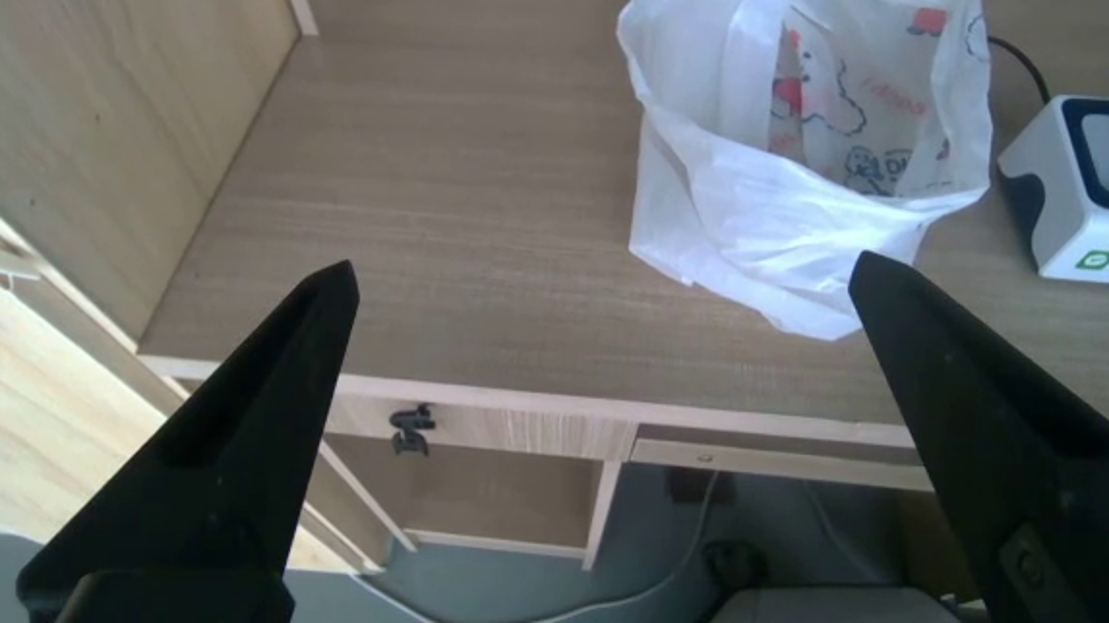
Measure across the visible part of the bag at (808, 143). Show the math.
Physical span ≈ 20.4 cm
Edges: (641, 143), (989, 143)
Span in the image = 989 - 641 = 348 px
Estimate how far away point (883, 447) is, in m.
0.439
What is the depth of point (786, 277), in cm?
35.1
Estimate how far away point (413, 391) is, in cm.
38.8
